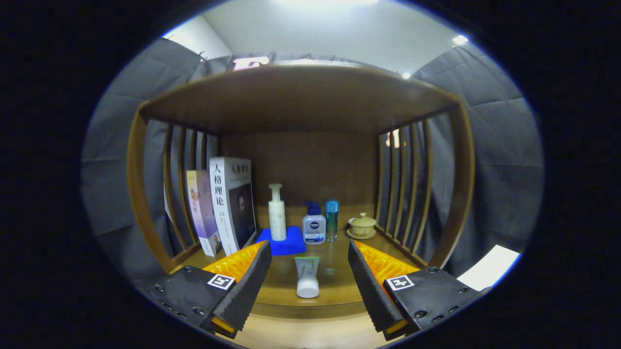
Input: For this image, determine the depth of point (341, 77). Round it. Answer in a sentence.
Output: That's 17 cm.
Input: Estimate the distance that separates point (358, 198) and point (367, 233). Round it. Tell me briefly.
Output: roughly 15 cm
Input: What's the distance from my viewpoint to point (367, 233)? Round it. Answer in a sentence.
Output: I'd estimate 42 cm.
